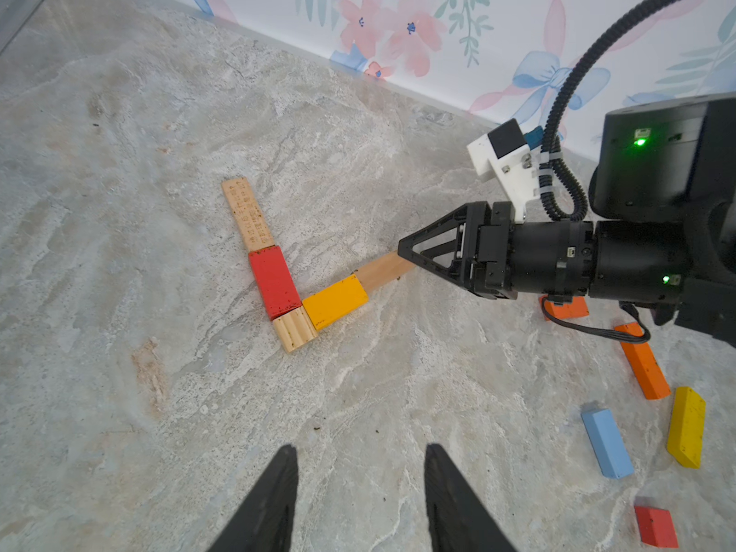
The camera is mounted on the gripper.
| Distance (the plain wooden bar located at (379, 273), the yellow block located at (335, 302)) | 6cm |
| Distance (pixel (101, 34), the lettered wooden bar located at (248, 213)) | 26cm |
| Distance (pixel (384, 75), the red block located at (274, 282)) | 37cm |
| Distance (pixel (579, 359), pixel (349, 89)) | 44cm |
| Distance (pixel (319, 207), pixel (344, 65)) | 25cm |
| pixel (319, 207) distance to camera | 34cm |
